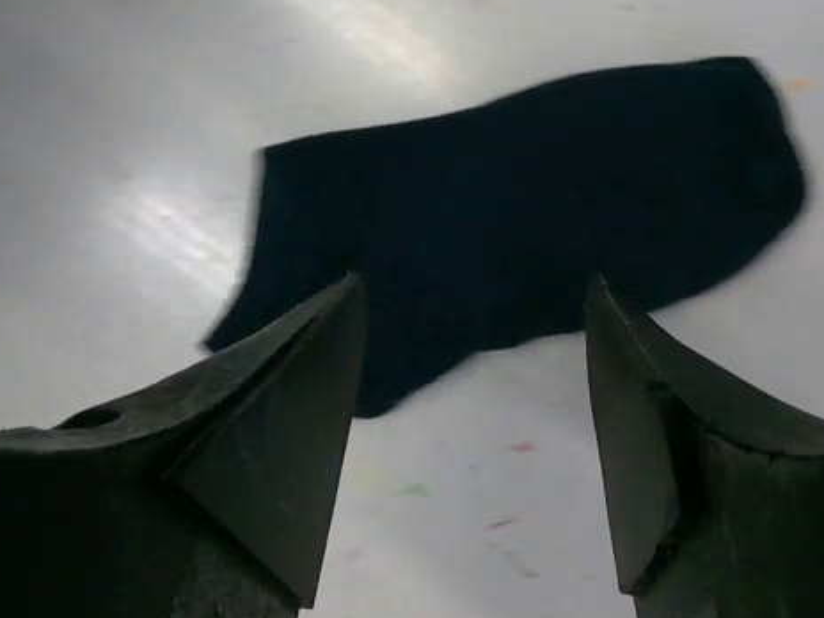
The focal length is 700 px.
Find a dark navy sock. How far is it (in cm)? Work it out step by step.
Position in the image: (647, 176)
Edge pixels: (234, 300), (800, 170)
Apparent size = √((800 − 234)² + (300 − 170)²) = 581 px
True size ≈ 18.3 cm
Depth = focal length × true size / apparent size = 700 × 18.3 / 581 = 22.0 cm
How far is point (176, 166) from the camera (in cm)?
22.8
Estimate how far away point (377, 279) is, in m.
0.218
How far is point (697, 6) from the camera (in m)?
0.230
